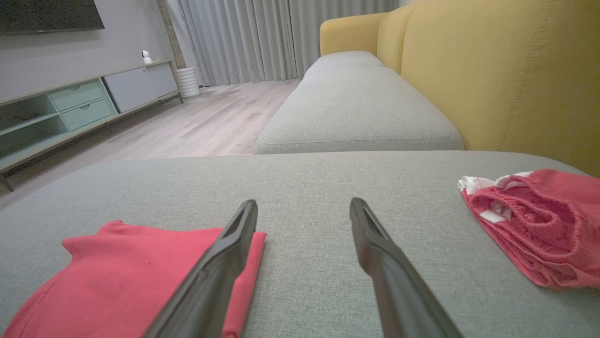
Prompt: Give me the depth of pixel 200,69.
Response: Looks like 369.4cm.

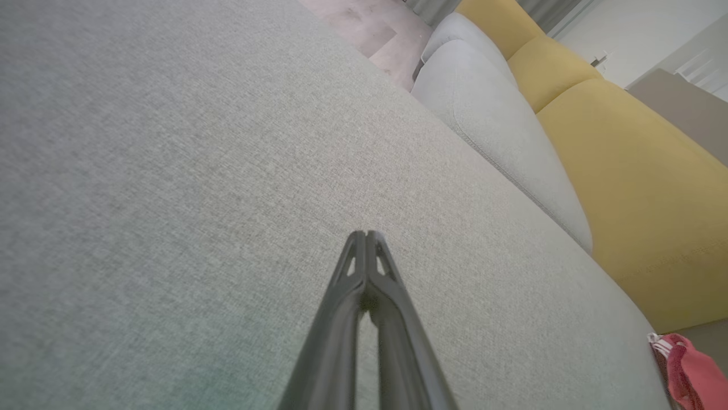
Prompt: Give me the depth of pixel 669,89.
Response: Looks like 121.8cm.

